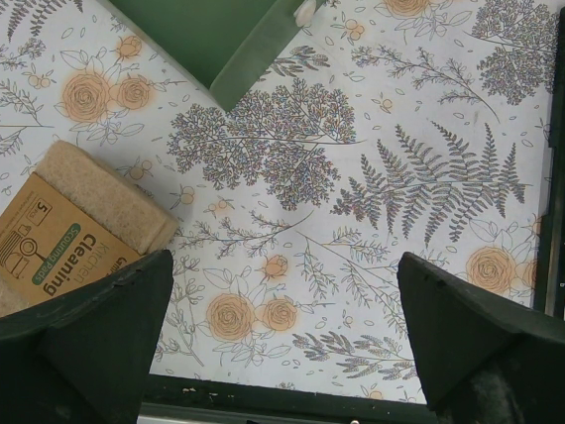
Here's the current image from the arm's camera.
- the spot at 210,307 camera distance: 319 millimeters
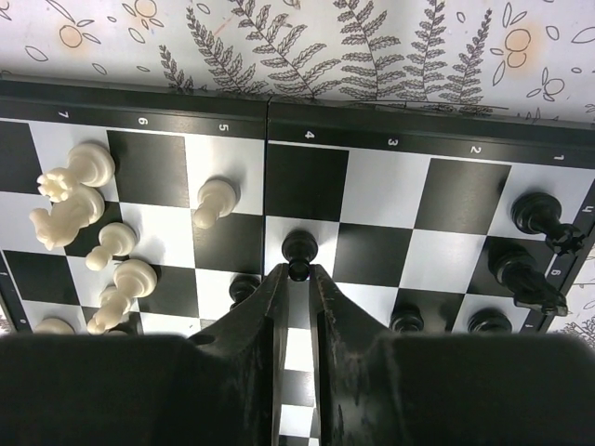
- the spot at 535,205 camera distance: 140 millimeters
